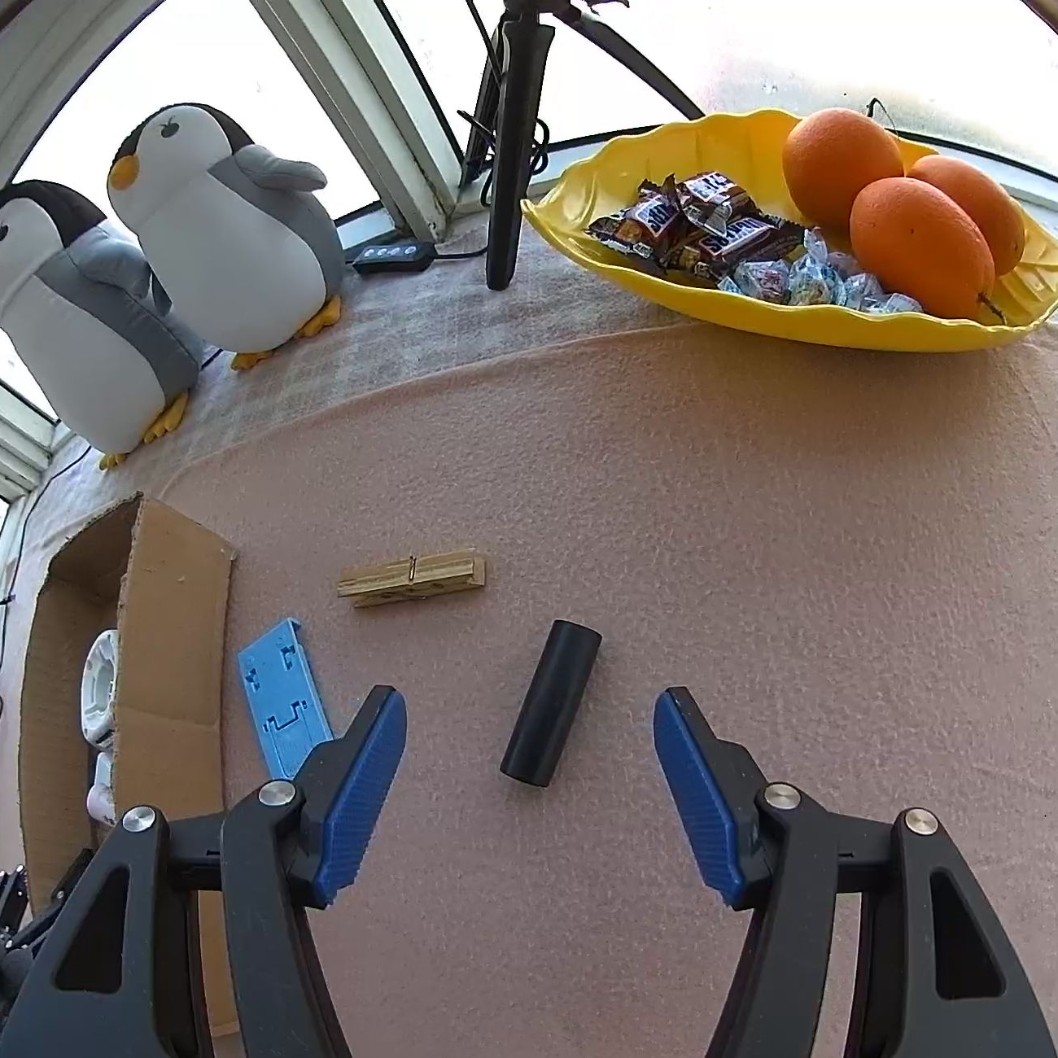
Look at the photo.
the short black cylinder at (568,655), width
(Unit: millimeters)
=> roughly 16 millimetres
How long is the short black cylinder at (568,655) from one end to the other, in millimeters?
=> roughly 52 millimetres
Find the depth of the cardboard box at (143,570). (Unit: millimeters)
=> roughly 173 millimetres
I need the actual distance from the blue plastic stand at (283,699) to the cardboard box at (143,570), not the on-screen one. (Unit: millimeters)
=> roughly 86 millimetres
